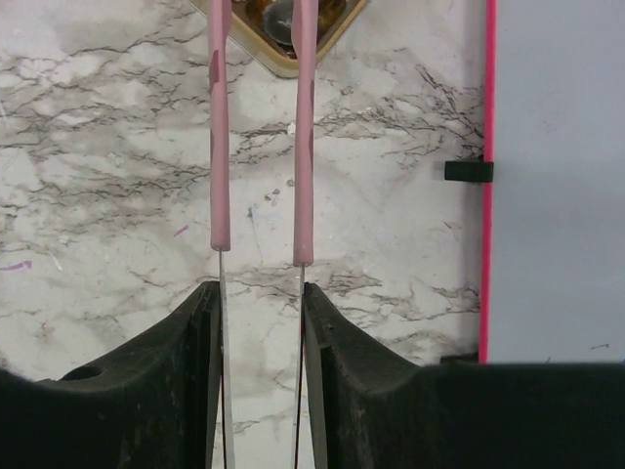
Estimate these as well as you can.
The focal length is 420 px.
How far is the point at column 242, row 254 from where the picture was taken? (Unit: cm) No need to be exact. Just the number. 30
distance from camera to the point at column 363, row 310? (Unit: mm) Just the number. 327
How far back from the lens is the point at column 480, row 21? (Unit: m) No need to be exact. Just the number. 0.29
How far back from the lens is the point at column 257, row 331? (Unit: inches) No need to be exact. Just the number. 13
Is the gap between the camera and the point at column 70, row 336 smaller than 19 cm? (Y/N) N
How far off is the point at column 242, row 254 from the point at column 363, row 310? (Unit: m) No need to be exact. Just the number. 0.10
